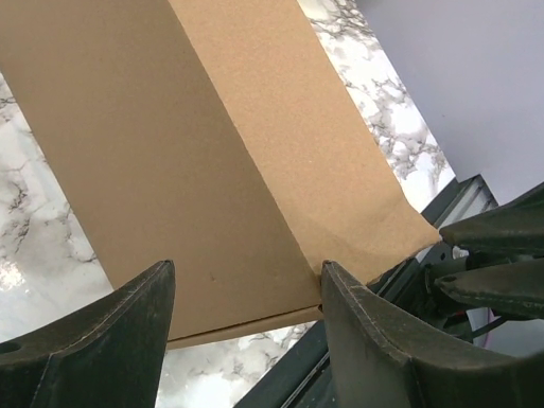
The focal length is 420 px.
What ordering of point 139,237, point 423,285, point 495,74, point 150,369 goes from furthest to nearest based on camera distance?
point 495,74, point 423,285, point 139,237, point 150,369

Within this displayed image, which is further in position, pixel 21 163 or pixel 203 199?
pixel 21 163

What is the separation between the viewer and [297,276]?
0.15m

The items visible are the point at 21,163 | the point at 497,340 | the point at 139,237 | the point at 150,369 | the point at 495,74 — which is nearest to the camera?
the point at 150,369

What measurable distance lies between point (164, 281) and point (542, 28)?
688mm

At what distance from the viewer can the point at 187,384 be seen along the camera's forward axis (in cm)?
29.0

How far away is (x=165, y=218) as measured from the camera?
20.1cm

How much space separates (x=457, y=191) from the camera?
2.249ft

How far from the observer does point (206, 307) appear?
202 mm

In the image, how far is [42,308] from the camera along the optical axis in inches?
9.88

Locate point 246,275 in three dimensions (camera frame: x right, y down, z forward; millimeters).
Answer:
(-11, 30, 172)

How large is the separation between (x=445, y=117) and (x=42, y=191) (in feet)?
2.14

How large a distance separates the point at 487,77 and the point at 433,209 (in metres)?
0.24

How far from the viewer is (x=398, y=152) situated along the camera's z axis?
0.61 metres

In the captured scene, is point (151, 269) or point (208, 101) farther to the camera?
point (208, 101)

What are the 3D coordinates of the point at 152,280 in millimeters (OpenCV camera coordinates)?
(-35, 23, 121)

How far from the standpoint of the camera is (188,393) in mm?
288

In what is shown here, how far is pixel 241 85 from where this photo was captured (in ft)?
0.51

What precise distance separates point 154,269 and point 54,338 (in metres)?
0.06

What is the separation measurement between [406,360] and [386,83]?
655 millimetres

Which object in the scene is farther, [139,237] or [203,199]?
[139,237]

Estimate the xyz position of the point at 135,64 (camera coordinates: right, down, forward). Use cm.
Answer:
(-5.8, -5.9, 17.6)

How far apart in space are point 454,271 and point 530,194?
0.36m
